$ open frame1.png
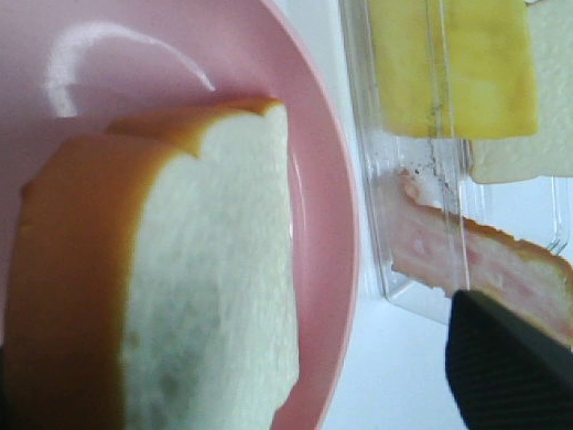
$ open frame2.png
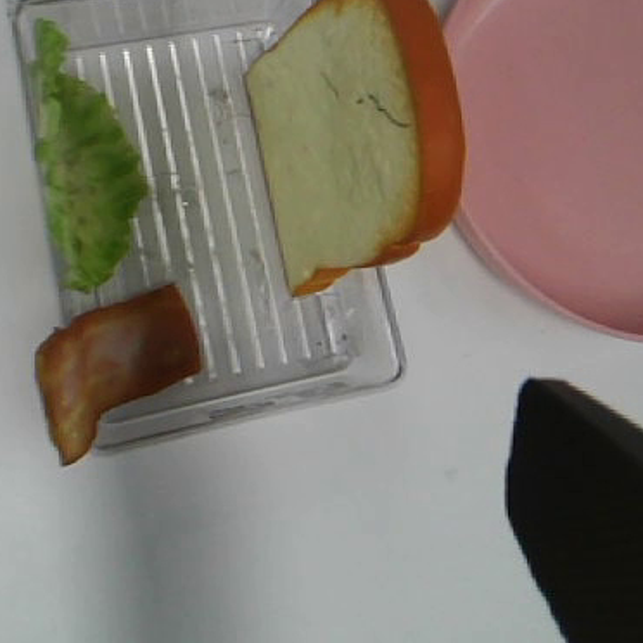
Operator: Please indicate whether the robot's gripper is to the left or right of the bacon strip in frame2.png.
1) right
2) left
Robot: 1) right
